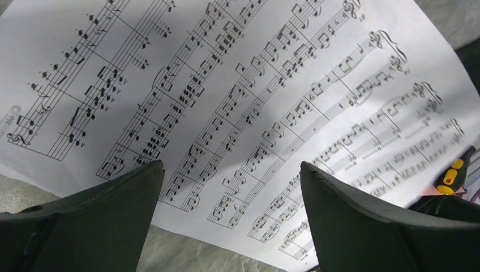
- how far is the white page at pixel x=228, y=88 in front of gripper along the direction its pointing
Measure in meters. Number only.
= 0.048
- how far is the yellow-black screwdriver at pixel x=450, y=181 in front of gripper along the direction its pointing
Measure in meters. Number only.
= 0.109
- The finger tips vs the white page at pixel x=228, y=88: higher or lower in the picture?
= lower
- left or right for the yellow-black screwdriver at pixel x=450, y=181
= right
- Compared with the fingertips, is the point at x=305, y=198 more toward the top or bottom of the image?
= bottom
